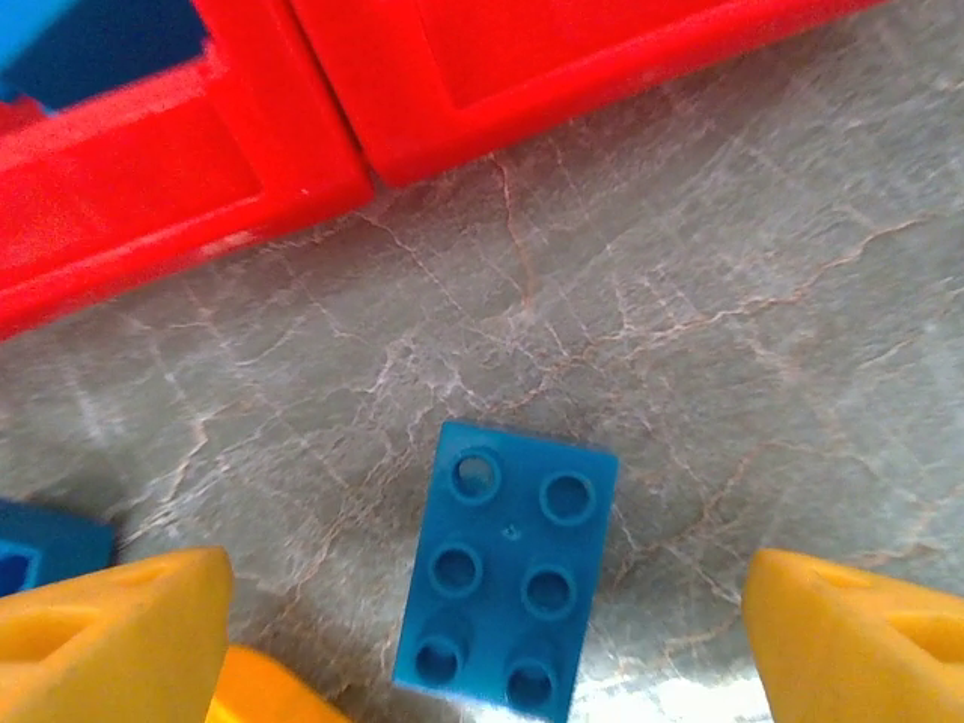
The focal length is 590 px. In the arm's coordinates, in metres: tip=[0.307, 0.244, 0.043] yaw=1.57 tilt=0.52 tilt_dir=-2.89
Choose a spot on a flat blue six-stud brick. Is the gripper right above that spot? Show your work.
Flat blue six-stud brick: at (508, 588)
Where the gripper would land: (497, 563)
Error right in the picture ≈ 0.002 m
Error up in the picture ≈ -0.004 m
Picture right, in the arm's axes = (cos(yaw), sin(yaw)) = (cos(1.57), sin(1.57)) = (0.001, 1.000)
Picture up, in the arm's axes = (-sin(yaw), cos(yaw)) = (-1.000, 0.001)
Move = error right · picture right + error up · picture up = 0.002 · (0.001, 1.000) + (-0.004) · (-1.000, 0.001) = (0.004, 0.002) m
Goal = tip + move = (0.307, 0.244) + (0.004, 0.002) = (0.311, 0.246) m
Distance to move = √(0.004² + 0.002²) = 0.004 m
Lined up (within 0.02 m)? 0.004 < 0.02, so yes
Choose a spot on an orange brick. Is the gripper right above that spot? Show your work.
Orange brick: at (271, 693)
Where the gripper would land: (497, 563)
Error right in the picture ≈ -0.044 m
Error up in the picture ≈ -0.028 m
Picture right, in the arm's axes = (cos(yaw), sin(yaw)) = (cos(1.57), sin(1.57)) = (0.001, 1.000)
Picture up, in the arm's axes = (-sin(yaw), cos(yaw)) = (-1.000, 0.001)
Move = error right · picture right + error up · picture up = -0.044 · (0.001, 1.000) + (-0.028) · (-1.000, 0.001) = (0.028, -0.044) m
Goal = tip + move = (0.307, 0.244) + (0.028, -0.044) = (0.335, 0.200) m
Distance to move = √(0.028² + (-0.044)²) = 0.052 m
Lined up (within 0.02 m)? 0.052 ≥ 0.02, so no
